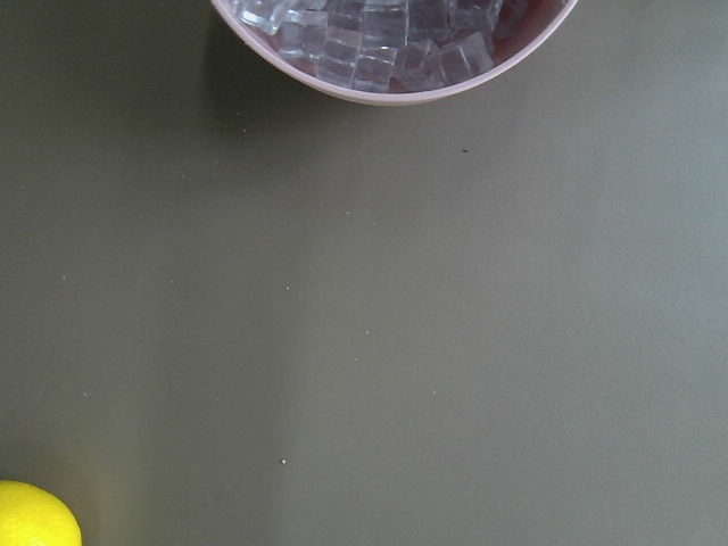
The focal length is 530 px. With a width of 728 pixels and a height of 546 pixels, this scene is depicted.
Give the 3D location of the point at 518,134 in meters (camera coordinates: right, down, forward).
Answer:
(0.098, -0.088, 0.339)

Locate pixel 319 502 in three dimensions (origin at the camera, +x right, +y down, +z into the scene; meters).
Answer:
(-0.031, 0.155, 0.353)

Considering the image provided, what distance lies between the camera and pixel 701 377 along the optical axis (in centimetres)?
34.8

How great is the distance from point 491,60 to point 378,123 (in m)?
0.09

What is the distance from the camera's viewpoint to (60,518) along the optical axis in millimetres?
335

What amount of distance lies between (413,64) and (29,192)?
0.26 metres

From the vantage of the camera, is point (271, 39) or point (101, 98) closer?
point (271, 39)

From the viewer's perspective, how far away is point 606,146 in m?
0.34

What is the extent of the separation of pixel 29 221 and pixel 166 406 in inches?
5.94

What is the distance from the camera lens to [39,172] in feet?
1.12

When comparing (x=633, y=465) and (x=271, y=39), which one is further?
(x=633, y=465)

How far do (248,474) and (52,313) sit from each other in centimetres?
16.8

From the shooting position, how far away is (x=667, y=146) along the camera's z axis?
33.9 centimetres

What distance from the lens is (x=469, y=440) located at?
1.150ft

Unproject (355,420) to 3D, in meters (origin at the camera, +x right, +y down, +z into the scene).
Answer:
(-0.007, 0.099, 0.350)

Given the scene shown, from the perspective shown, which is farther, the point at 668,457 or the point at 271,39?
the point at 668,457

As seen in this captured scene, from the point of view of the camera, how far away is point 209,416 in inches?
13.79

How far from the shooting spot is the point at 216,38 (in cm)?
33.5

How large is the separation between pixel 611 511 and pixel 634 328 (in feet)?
0.41

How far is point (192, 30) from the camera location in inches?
13.19

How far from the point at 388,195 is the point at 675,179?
0.19 meters
